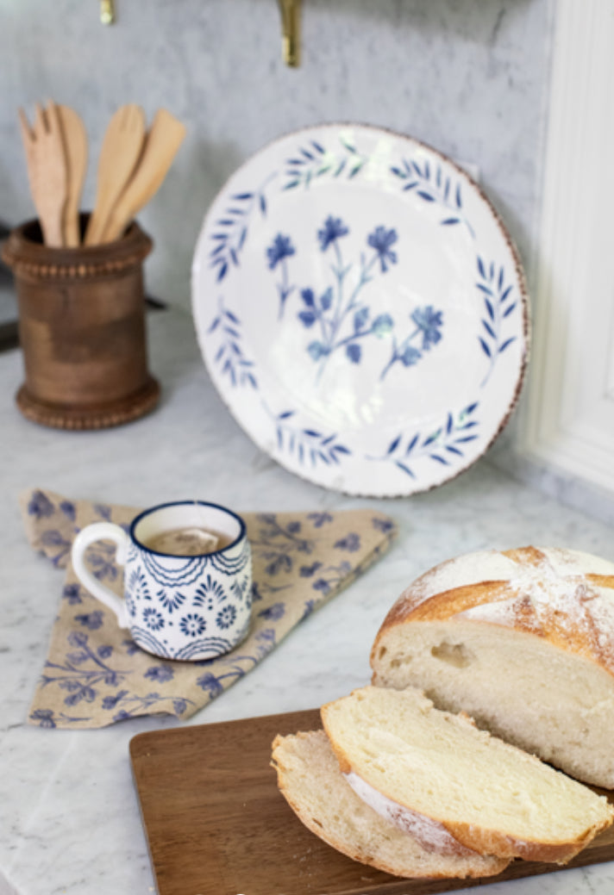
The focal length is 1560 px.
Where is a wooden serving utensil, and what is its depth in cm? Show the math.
Pixel: (46, 170)
Edge pixels: (39, 104), (54, 245)
Size in the image = √((54 − 39)² + (245 − 104)²) = 142 px
Real size ≈ 12.8 cm
Distance = focal length × real size / size in the image = 1560 × 12.8 / 142 = 140.6 cm
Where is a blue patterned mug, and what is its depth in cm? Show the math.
Pixel: (178, 581)
Edge pixels: (83, 529), (249, 620)
Size in the image = √((249 − 83)² + (620 − 529)²) = 189 px
Real size ≈ 13.2 cm
Distance = focal length × real size / size in the image = 1560 × 13.2 / 189 = 109.0 cm
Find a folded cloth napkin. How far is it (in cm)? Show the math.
Pixel: (167, 685)
Edge pixels: (49, 652), (393, 537)
Size in the image = √((393 − 49)² + (652 − 537)²) = 363 px
Real size ≈ 26.7 cm
Distance = focal length × real size / size in the image = 1560 × 26.7 / 363 = 114.7 cm
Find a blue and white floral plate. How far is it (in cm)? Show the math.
Pixel: (362, 310)
Edge pixels: (290, 135), (435, 484)
Size in the image = √((435 − 290)² + (484 − 135)²) = 378 px
Real size ≈ 32.2 cm
Distance = focal length × real size / size in the image = 1560 × 32.2 / 378 = 132.9 cm
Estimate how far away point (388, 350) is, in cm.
133.4
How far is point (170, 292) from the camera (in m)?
1.757
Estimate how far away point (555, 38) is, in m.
1.191
